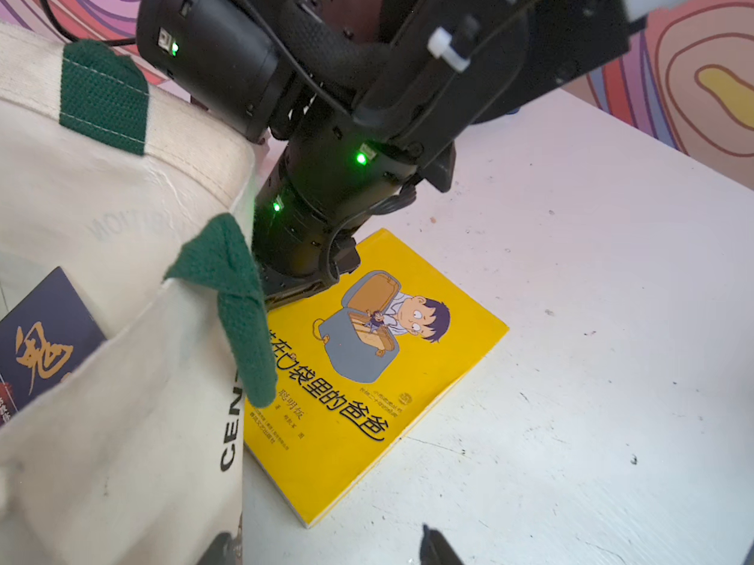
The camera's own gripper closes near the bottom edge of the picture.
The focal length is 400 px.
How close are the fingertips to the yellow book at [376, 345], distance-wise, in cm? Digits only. 23.7
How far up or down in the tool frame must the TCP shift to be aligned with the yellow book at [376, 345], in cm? 7.0 down
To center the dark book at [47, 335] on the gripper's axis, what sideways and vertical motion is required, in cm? 16.9 left; 2.7 down
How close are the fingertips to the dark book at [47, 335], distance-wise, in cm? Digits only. 23.2
